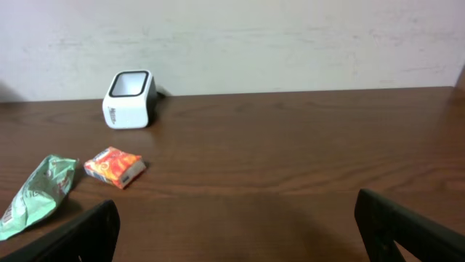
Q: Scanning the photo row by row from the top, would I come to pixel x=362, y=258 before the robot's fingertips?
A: No.
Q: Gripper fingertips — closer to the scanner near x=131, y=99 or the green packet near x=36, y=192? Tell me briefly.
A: It's the green packet.
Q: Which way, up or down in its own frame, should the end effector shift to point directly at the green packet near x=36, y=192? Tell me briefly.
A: Shift down.
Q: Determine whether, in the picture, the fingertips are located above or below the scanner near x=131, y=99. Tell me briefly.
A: In the picture, the fingertips are below the scanner near x=131, y=99.
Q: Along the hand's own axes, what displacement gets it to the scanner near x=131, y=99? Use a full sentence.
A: Go 19.4 cm to the left, 6.5 cm down and 36.9 cm forward.
